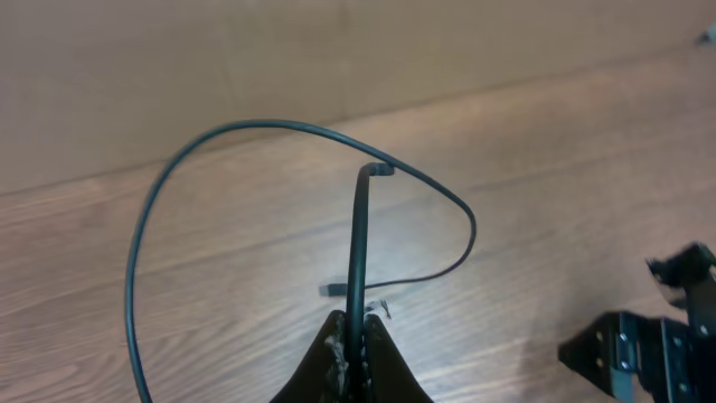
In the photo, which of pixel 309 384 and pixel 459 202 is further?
pixel 459 202

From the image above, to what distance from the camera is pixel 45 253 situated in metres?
0.48

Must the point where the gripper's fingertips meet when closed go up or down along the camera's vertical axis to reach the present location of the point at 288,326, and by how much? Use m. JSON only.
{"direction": "down", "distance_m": 0.121}

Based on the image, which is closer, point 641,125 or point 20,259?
point 20,259

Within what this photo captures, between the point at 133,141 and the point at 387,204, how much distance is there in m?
0.36

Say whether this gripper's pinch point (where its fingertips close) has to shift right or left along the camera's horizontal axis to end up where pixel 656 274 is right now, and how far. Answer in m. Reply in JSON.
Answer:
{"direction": "right", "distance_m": 0.270}

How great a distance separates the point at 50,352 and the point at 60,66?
1.082 feet

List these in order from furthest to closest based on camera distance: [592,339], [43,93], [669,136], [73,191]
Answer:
[669,136]
[73,191]
[43,93]
[592,339]

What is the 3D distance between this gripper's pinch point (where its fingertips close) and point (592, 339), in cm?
32.1

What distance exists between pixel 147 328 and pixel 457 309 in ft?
1.27

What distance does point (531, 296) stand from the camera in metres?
0.48

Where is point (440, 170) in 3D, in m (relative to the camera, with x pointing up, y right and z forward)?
(0.048, 0.122, 0.551)

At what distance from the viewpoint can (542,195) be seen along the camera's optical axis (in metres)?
0.54

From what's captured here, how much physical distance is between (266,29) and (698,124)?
0.71 metres

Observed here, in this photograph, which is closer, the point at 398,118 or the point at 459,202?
the point at 459,202

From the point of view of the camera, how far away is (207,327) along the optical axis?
1.470 feet

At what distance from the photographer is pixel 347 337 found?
0.282ft

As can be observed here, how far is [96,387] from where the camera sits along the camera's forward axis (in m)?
0.42

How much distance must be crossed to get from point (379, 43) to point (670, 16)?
19.45 inches

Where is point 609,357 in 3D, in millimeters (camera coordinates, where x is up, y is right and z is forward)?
(-126, 203, 292)

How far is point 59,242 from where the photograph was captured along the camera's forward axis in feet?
1.59

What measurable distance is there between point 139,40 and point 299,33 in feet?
0.55

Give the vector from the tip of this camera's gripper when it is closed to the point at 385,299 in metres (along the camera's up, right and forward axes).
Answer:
(-0.092, 0.035, 0.375)

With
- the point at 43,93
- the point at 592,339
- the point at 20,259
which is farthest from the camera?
the point at 20,259

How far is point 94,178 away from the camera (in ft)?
1.72

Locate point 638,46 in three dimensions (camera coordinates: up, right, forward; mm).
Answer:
(270, 483, 622)

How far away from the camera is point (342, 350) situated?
0.249 feet
